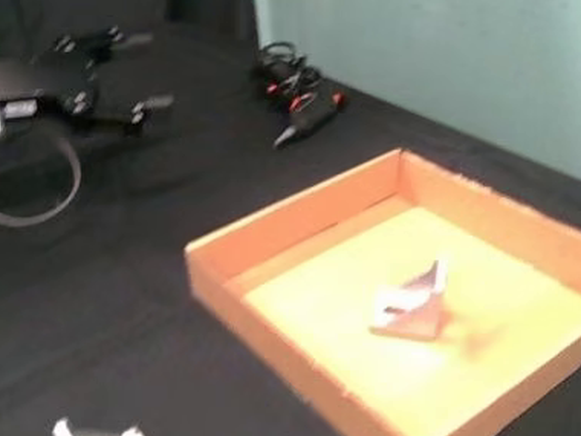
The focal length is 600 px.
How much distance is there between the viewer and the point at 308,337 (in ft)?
1.228

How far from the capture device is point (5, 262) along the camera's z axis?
0.439 meters

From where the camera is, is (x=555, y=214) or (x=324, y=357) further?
(x=555, y=214)

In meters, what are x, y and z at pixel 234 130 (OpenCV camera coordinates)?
(-0.057, -0.087, 0.613)

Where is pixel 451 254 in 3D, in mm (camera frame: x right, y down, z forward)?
(113, 27, 443)

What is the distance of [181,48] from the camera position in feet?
2.687

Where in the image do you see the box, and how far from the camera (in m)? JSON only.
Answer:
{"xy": [294, 366], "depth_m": 0.328}

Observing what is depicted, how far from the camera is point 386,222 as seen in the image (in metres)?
0.478

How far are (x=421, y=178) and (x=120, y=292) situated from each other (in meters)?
0.244

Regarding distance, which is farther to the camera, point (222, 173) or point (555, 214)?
point (222, 173)

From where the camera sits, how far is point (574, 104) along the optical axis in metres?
0.802

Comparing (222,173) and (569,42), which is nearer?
(222,173)

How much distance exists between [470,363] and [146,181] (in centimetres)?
31.6

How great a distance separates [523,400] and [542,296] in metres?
0.108

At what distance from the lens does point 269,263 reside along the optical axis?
17.11 inches

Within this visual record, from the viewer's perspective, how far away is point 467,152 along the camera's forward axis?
0.565 m

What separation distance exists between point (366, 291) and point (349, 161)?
17.9 centimetres

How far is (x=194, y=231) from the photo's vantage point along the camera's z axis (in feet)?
1.542
